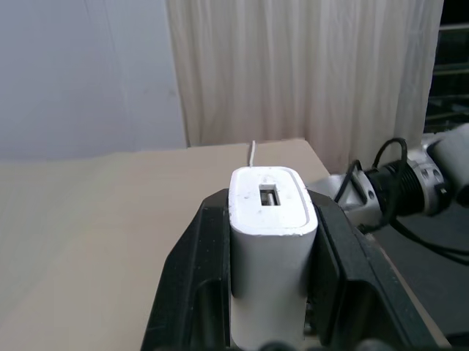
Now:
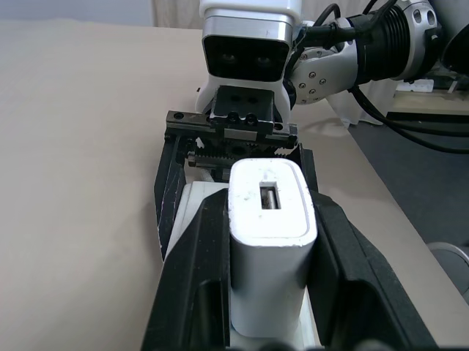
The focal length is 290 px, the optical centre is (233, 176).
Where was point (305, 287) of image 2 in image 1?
on the gripper
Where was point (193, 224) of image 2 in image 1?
on the gripper
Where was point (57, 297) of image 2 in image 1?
out of view
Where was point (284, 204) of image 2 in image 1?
on the gripper
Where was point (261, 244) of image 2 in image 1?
moved
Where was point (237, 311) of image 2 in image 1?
moved
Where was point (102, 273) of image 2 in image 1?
out of view
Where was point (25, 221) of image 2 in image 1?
out of view
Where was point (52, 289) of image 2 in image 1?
out of view
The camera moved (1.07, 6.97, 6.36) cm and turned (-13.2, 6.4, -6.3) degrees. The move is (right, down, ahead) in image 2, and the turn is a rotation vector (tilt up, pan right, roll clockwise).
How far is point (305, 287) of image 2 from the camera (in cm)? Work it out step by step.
Same point in image 1: it moves with the camera, so can't triangulate
Estimated depth ≈ 8.0 cm
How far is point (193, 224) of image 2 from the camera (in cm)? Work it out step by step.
Same point in image 1: it moves with the camera, so can't triangulate
Estimated depth ≈ 7.6 cm
